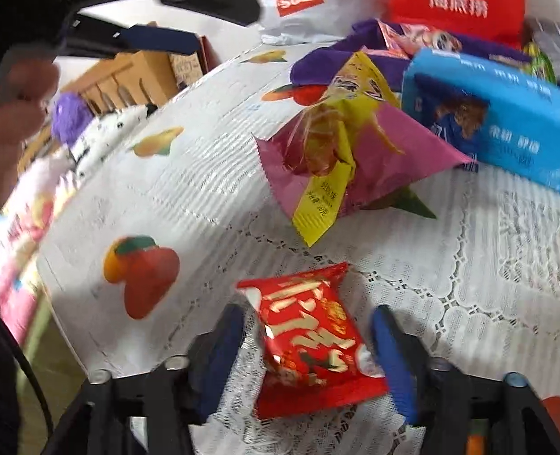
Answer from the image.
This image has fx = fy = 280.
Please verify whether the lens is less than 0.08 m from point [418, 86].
no
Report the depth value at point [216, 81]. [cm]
approximately 37.8 cm
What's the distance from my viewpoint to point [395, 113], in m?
approximately 0.116 m
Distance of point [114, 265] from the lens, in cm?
approximately 18.1 cm
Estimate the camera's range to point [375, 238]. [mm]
approximately 144 mm
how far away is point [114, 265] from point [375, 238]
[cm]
approximately 18.5 cm
